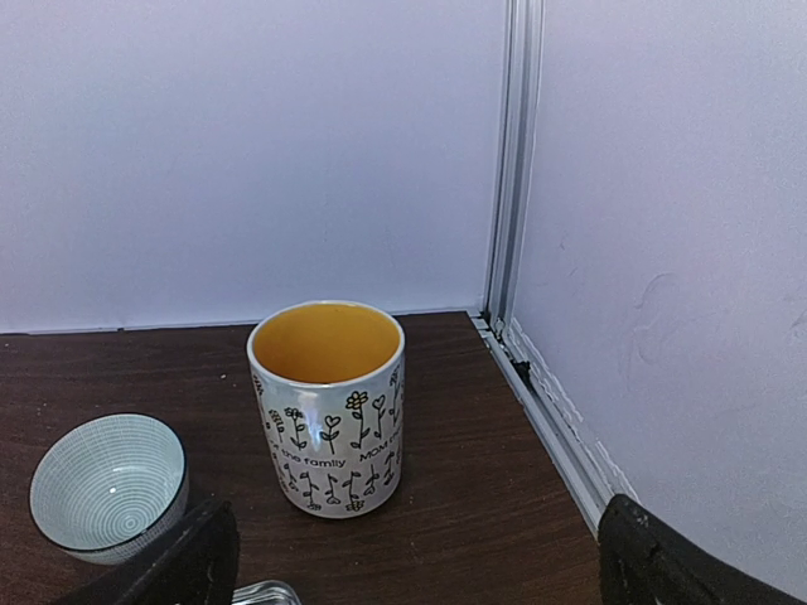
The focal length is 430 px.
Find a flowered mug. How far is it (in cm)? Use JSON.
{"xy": [325, 359], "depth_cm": 27.4}
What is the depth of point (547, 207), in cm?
42.2
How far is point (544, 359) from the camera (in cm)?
45.2
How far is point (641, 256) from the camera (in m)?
0.29
